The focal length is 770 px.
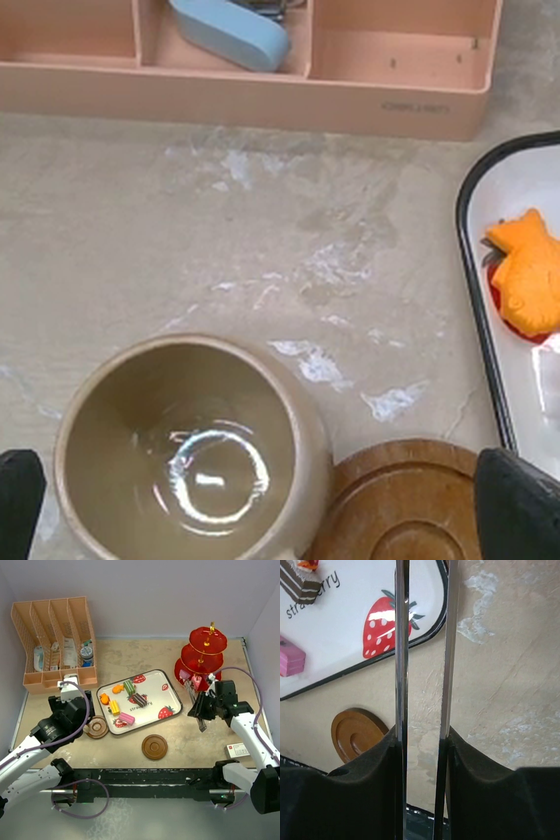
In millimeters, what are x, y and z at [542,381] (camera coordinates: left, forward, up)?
(-117, 336, -45)

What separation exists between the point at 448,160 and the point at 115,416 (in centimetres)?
20.5

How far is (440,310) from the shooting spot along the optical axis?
0.357m

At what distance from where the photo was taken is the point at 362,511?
1.049ft

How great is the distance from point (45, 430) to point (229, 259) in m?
0.117

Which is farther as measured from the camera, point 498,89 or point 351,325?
point 498,89

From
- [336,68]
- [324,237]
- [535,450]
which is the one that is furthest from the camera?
[336,68]

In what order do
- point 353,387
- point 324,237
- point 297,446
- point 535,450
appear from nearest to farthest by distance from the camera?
point 297,446 < point 535,450 < point 353,387 < point 324,237

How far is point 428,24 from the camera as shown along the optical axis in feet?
1.313

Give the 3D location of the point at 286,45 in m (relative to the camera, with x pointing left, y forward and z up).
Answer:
(-0.003, 0.363, 0.107)

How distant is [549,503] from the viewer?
4.23 inches

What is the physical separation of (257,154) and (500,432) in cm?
18.1

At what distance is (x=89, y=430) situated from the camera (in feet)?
0.901

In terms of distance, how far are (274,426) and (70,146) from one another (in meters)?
0.198

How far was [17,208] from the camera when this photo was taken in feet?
1.293

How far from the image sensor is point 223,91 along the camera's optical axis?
37.4 centimetres

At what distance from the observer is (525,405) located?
1.092 feet

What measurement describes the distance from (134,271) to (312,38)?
137 millimetres

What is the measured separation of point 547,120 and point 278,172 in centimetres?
13.7

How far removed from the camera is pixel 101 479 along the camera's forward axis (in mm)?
285

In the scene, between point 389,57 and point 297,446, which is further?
point 389,57

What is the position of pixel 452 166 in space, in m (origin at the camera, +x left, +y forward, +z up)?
(-0.086, 0.383, 0.056)
